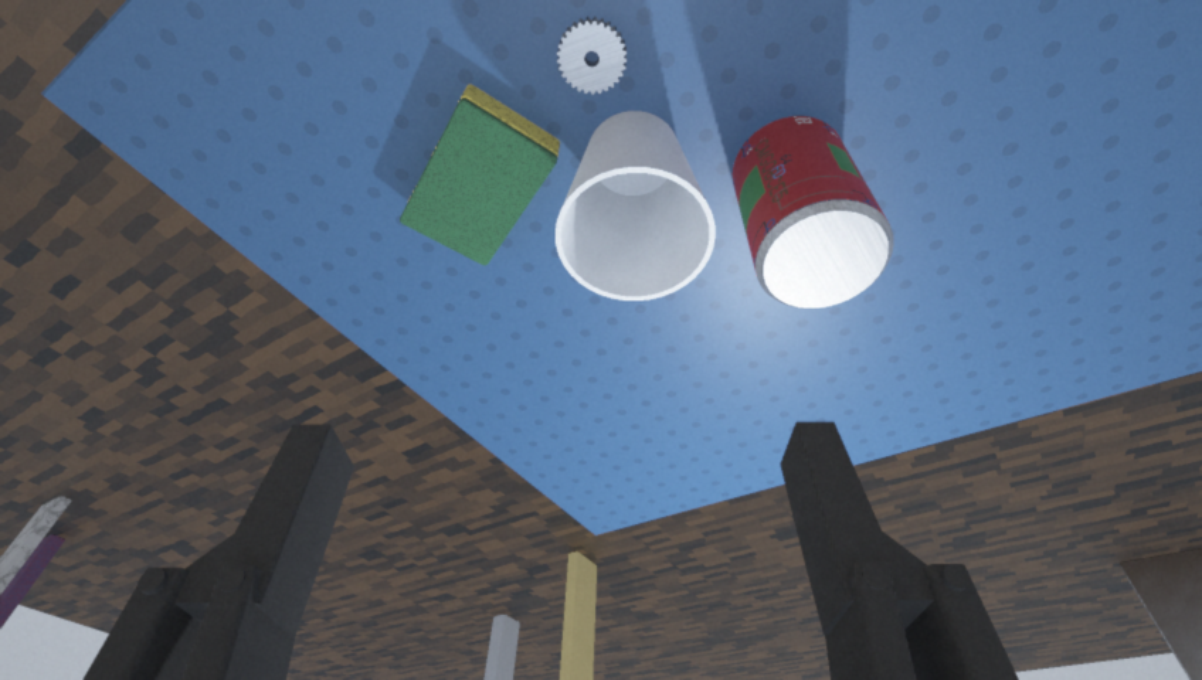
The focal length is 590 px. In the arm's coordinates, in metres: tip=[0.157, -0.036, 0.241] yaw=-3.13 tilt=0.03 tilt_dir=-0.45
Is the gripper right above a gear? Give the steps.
Gear: at (598, 43)
Going straight down, the gripper lands at: (600, 50)
Offset right in the picture ≈ 0.000 m
Offset up in the picture ≈ 0.004 m
Picture right, in the arm's axes = (cos(yaw), sin(yaw)) = (cos(-3.13), sin(-3.13)) = (-1.000, -0.012)
Picture up, in the arm's axes = (-sin(yaw), cos(yaw)) = (0.012, -1.000)
Move = offset right * picture right + offset up * picture up = 0.000 * (-1.000, -0.012) + 0.004 * (0.012, -1.000) = (0.000, -0.004) m
Target = tip + move = (0.157, -0.036) + (0.000, -0.004) = (0.157, -0.040) m
Distance to move = sqrt(0.000^2 + (-0.004)^2) = 0.004 m
Lined up (within 0.02 m)? 0.004 < 0.02, so yes
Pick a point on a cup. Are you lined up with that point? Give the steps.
Cup: at (634, 213)
Going straight down, the gripper lands at: (600, 50)
Offset right in the picture ≈ 0.023 m
Offset up in the picture ≈ -0.102 m
Picture right, in the arm's axes = (cos(yaw), sin(yaw)) = (cos(-3.13), sin(-3.13)) = (-1.000, -0.012)
Picture up, in the arm's axes = (-sin(yaw), cos(yaw)) = (0.012, -1.000)
Move = offset right * picture right + offset up * picture up = 0.023 * (-1.000, -0.012) + (-0.102) * (0.012, -1.000) = (-0.024, 0.102) m
Target = tip + move = (0.157, -0.036) + (-0.024, 0.102) = (0.133, 0.066) m
Distance to move = sqrt((-0.024)^2 + 0.102^2) = 0.105 m
Lined up (within 0.02 m)? 0.105 >= 0.02, so no
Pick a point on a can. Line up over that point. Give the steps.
Can: at (808, 214)
Going straight down, the gripper lands at: (600, 50)
Offset right in the picture ≈ 0.111 m
Offset up in the picture ≈ -0.048 m
Picture right, in the arm's axes = (cos(yaw), sin(yaw)) = (cos(-3.13), sin(-3.13)) = (-1.000, -0.012)
Picture up, in the arm's axes = (-sin(yaw), cos(yaw)) = (0.012, -1.000)
Move = offset right * picture right + offset up * picture up = 0.111 * (-1.000, -0.012) + (-0.048) * (0.012, -1.000) = (-0.112, 0.047) m
Target = tip + move = (0.157, -0.036) + (-0.112, 0.047) = (0.045, 0.011) m
Distance to move = sqrt((-0.112)^2 + 0.047^2) = 0.121 m
Lined up to begin with (within 0.02 m)? 0.121 >= 0.02, so no
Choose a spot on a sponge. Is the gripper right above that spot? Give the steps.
Sponge: at (479, 177)
Going straight down, the gripper lands at: (600, 50)
Offset right in the picture ≈ -0.080 m
Offset up in the picture ≈ -0.072 m
Picture right, in the arm's axes = (cos(yaw), sin(yaw)) = (cos(-3.13), sin(-3.13)) = (-1.000, -0.012)
Picture up, in the arm's axes = (-sin(yaw), cos(yaw)) = (0.012, -1.000)
Move = offset right * picture right + offset up * picture up = -0.080 * (-1.000, -0.012) + (-0.072) * (0.012, -1.000) = (0.079, 0.073) m
Target = tip + move = (0.157, -0.036) + (0.079, 0.073) = (0.236, 0.037) m
Distance to move = sqrt(0.079^2 + 0.073^2) = 0.108 m
Lined up (within 0.02 m)? 0.108 >= 0.02, so no
